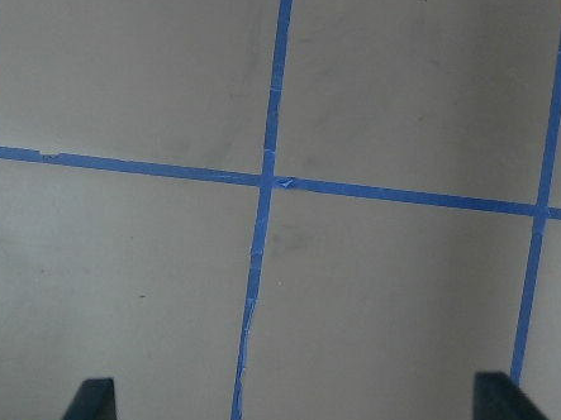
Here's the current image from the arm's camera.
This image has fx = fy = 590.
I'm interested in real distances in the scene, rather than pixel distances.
Distance (the spot at <245, 296>, the spot at <50, 201>): 7.1 in
Distance (the spot at <504, 230>, the spot at <552, 372>): 5.3 in
Distance (the spot at <319, 238>, the spot at <452, 201>): 4.6 in
the spot at <319, 238> depth estimate: 19.7 in
lens-to-spot at <50, 201> distance: 18.7 in
